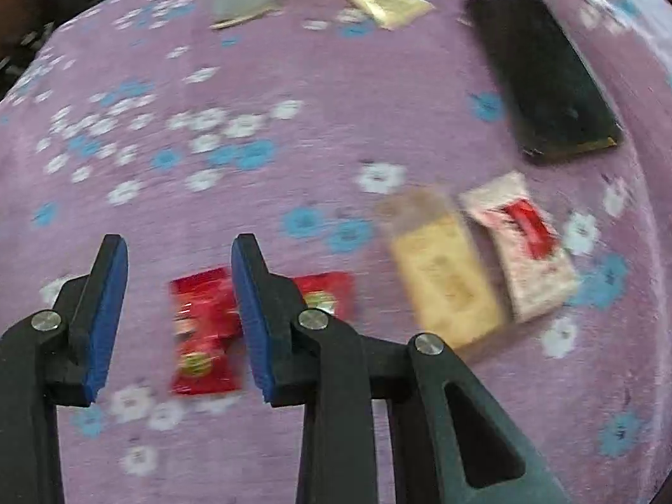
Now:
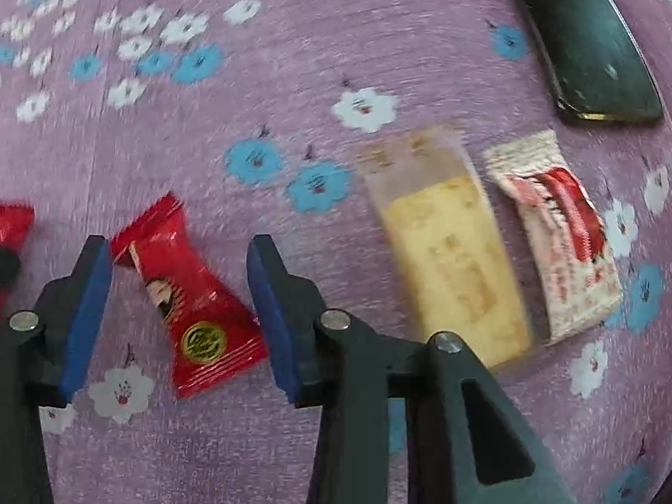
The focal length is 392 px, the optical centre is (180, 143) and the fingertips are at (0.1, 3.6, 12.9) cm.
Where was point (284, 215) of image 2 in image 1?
[324, 257]
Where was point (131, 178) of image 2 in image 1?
[214, 243]
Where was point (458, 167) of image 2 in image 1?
[445, 210]
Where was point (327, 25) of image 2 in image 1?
[351, 115]
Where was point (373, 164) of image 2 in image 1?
[385, 216]
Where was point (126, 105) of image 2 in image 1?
[204, 189]
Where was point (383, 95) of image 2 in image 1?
[393, 166]
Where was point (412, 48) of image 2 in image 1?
[414, 125]
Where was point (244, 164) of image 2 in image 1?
[295, 226]
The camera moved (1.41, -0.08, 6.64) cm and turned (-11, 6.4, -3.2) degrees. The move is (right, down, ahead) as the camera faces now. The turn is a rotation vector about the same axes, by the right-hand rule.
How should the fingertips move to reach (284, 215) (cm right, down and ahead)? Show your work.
Same point in image 1: (324, 257)
Lens distortion: too large to triangulate
Depth by eye ≈ 13.7 cm
Right of the camera ≈ 3.8 cm
Down from the camera ≈ 2.6 cm
From the fingertips = (right, down, depth) - fingertips = (3.8, 2.6, 13.7) - (0.1, 3.6, 12.9) = (3.7, -1.0, 0.8) cm
Would closing now pinch that exact spot? maybe
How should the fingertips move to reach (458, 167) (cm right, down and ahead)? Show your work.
Same point in image 1: (445, 210)
Lens distortion: too large to triangulate
Depth by eye ≈ 10.9 cm
Right of the camera ≈ 9.5 cm
Down from the camera ≈ 0.8 cm
From the fingertips = (right, down, depth) - fingertips = (9.5, 0.8, 10.9) - (0.1, 3.6, 12.9) = (9.4, -2.8, -2.0) cm
Would closing now pinch that exact spot? no
